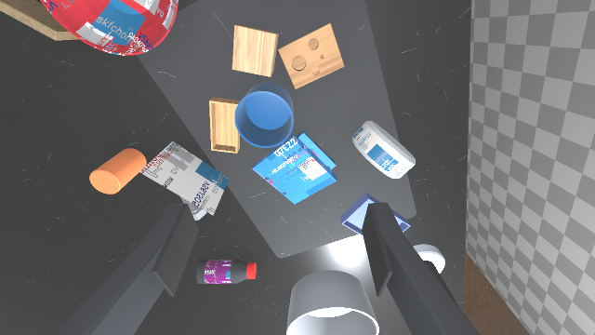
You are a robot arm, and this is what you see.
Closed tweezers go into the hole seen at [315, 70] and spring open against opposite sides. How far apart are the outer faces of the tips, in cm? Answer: ~1.1 centimeters
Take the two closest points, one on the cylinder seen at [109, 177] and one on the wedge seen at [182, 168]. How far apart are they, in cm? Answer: ~3.9 centimeters
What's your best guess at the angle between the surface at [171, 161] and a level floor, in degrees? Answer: ~90 degrees
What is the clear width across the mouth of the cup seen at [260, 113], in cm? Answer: ~6.5 centimeters
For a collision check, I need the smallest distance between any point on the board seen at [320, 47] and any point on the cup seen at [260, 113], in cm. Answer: ~1.2 centimeters
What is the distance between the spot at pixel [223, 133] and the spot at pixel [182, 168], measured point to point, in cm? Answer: ~7.6 centimeters
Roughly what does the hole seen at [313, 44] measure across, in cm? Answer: ~1.3 centimeters
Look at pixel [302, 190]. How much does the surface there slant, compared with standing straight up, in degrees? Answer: ~77 degrees
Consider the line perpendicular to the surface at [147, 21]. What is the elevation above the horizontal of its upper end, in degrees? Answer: ~50 degrees
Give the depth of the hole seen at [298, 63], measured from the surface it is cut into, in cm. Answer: ~0.9 centimeters
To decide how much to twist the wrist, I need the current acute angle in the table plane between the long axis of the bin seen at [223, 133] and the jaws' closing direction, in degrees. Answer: ~82 degrees
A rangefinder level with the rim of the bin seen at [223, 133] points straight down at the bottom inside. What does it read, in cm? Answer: ~1.7 centimeters
